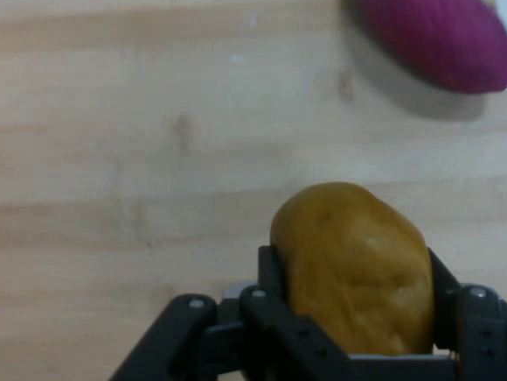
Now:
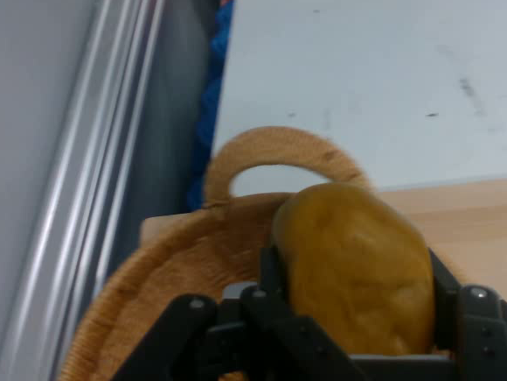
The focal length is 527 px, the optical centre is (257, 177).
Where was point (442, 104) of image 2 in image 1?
out of view
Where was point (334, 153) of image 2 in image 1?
out of view
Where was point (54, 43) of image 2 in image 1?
out of view
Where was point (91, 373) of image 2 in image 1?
out of view
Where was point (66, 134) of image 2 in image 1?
out of view
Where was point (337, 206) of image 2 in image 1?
moved
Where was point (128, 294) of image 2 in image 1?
out of view
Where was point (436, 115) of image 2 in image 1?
out of view
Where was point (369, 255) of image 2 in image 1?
moved
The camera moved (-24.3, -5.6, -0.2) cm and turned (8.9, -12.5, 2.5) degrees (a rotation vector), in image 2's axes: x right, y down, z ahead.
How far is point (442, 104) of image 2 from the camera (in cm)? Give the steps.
In image 1: out of view, so can't triangulate
Depth ≈ 42.0 cm
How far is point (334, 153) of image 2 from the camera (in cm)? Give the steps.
In image 1: out of view, so can't triangulate
Depth ≈ 28.6 cm
